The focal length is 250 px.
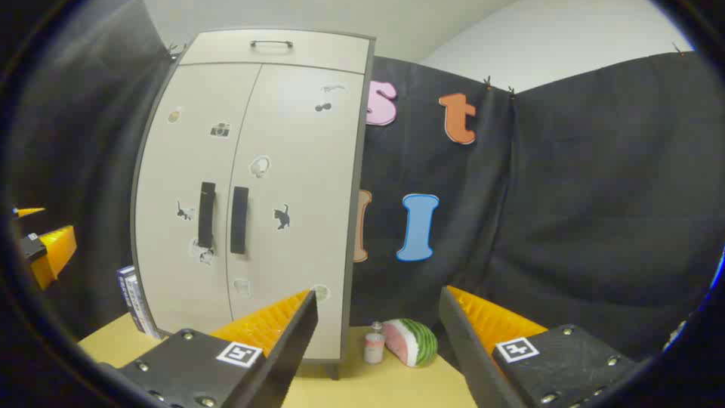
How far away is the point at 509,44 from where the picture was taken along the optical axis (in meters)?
1.107

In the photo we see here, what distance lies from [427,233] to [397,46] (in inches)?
91.69

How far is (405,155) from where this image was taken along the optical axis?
963 millimetres

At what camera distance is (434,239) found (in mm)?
1018

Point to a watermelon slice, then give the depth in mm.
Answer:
(412, 341), 724 mm

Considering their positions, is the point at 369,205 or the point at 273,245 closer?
the point at 273,245

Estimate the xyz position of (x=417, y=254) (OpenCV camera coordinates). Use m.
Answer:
(0.234, 0.249, 1.008)

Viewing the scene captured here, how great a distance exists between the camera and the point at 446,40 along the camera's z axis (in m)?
1.859

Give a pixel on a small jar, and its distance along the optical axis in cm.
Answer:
(373, 345), 71.5 cm

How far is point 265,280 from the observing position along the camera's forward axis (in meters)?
0.508

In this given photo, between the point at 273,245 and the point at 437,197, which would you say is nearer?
the point at 273,245

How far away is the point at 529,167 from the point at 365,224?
0.790 m

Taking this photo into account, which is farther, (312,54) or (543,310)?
(543,310)

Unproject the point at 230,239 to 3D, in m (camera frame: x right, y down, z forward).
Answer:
(-0.280, 0.088, 0.457)

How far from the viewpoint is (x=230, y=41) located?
17.74 inches

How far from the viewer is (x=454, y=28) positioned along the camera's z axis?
1.638 metres

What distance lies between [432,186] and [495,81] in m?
0.955

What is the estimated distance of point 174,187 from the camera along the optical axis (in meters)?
0.441

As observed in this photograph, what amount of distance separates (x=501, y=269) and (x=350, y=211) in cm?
84.3
